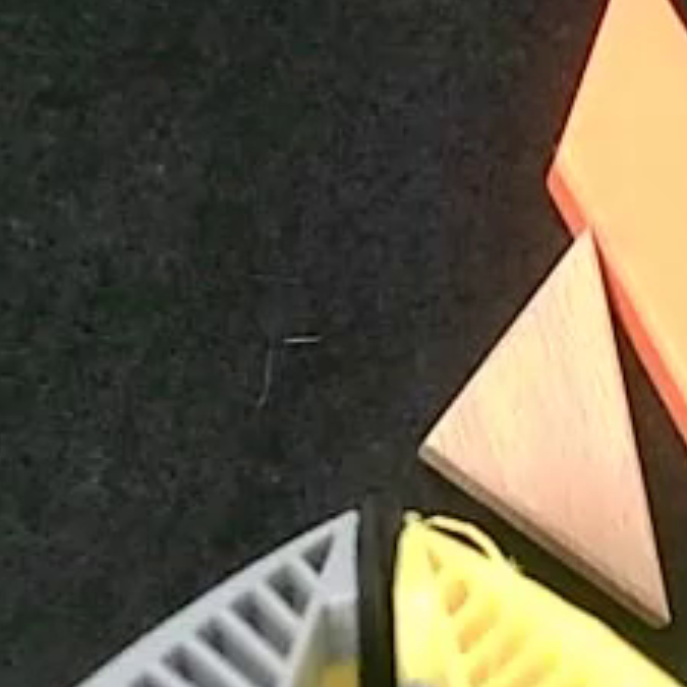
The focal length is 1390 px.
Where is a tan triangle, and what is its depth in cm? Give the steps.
Location: (532, 438)
Opposite edges: (433, 468), (631, 428)
Span in the image = sqrt((631 - 433)^2 + (468 - 428)^2) = 202 px
True span: about 2.4 cm
Depth = focal length * true span / span in the image = 1390 * 2.4 / 202 = 16.5 cm
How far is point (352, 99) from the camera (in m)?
0.182
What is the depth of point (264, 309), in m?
0.171
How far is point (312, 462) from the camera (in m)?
0.166
